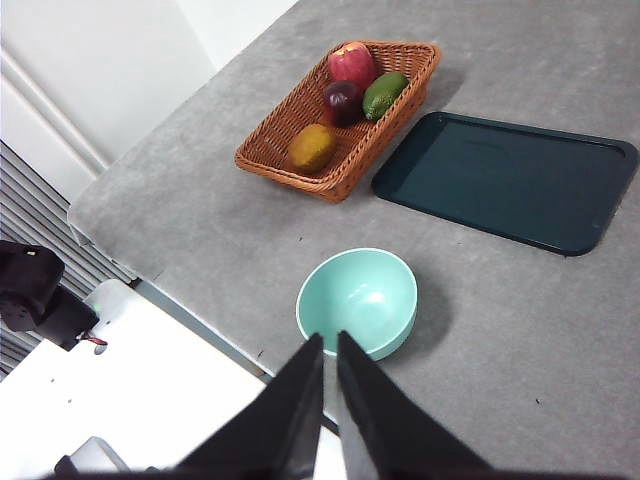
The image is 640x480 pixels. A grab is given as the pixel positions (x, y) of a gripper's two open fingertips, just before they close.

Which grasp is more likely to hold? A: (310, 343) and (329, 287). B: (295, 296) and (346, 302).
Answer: B

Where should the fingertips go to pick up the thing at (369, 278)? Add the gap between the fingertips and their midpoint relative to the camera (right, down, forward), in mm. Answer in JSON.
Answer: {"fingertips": [[376, 312], [431, 314]], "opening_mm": 53, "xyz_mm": [73, 72, 434]}

